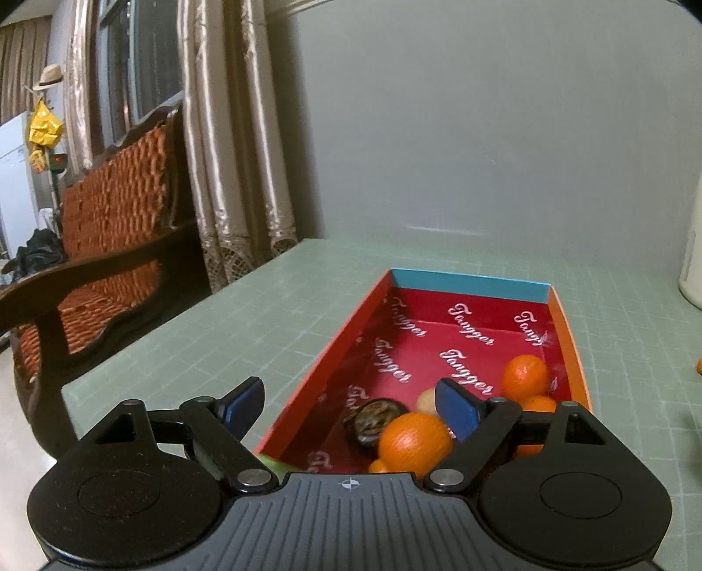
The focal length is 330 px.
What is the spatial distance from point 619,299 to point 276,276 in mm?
530

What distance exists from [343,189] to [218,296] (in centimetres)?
35.8

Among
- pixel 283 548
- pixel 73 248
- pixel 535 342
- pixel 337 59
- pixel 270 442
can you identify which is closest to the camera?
pixel 283 548

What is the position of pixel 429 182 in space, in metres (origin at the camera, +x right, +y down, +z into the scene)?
(0.148, -0.224, 0.573)

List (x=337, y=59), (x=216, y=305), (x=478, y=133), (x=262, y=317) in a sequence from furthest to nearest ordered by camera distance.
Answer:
1. (x=337, y=59)
2. (x=478, y=133)
3. (x=216, y=305)
4. (x=262, y=317)

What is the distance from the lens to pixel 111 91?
124.0 cm

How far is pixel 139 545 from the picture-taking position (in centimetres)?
3.7

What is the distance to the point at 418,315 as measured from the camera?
353 mm

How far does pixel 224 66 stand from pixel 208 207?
32.0 centimetres

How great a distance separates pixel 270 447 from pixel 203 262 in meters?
0.713

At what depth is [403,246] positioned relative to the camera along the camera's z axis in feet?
1.983

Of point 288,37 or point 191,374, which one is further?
point 288,37

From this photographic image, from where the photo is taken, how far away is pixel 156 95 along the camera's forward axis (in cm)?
107.1

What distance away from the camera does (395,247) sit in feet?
1.971

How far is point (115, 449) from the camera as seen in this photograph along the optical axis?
63mm

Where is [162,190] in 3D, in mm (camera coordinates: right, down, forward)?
(-483, -292, 714)

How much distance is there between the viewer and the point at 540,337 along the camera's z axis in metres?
0.298

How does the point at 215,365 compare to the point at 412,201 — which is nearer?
the point at 215,365

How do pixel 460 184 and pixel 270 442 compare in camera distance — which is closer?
pixel 270 442

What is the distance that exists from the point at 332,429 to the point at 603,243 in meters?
0.535

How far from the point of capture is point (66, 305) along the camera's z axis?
969 millimetres

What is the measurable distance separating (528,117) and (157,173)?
2.811 feet

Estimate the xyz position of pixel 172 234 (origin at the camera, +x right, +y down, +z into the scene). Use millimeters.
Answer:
(-415, -160, 677)
